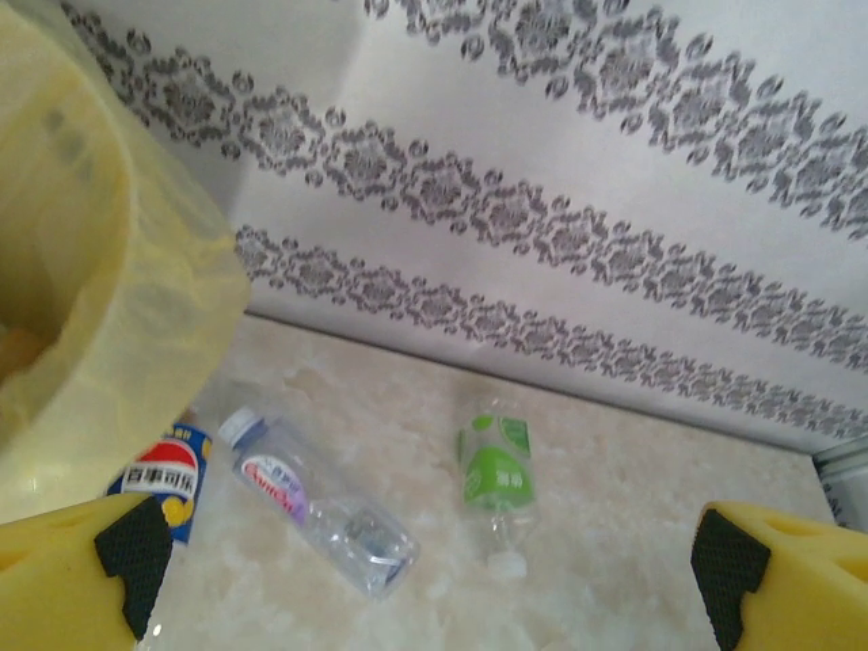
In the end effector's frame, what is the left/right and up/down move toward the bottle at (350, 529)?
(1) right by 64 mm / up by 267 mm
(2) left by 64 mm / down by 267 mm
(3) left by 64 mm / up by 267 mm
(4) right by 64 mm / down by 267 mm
2
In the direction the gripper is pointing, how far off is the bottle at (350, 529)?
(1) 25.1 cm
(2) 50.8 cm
1
